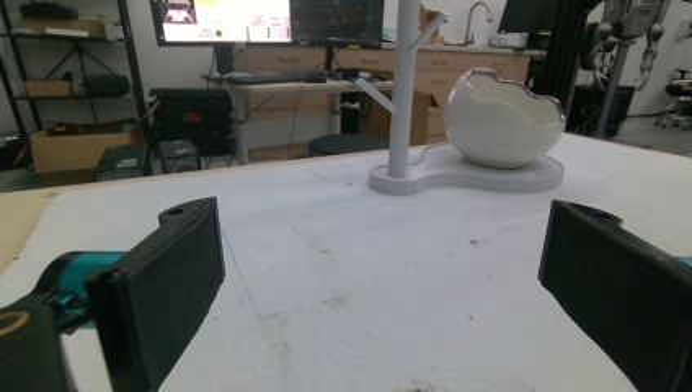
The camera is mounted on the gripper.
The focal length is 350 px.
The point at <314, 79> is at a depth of 155 cm.
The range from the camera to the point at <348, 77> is 164 cm.
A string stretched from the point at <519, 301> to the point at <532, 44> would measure 381 cm.
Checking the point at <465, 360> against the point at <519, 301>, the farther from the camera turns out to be the point at <519, 301>.
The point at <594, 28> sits 305 cm from the camera.
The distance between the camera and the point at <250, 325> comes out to 18 cm.
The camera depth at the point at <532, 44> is 330 cm.
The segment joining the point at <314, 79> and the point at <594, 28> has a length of 291 cm.
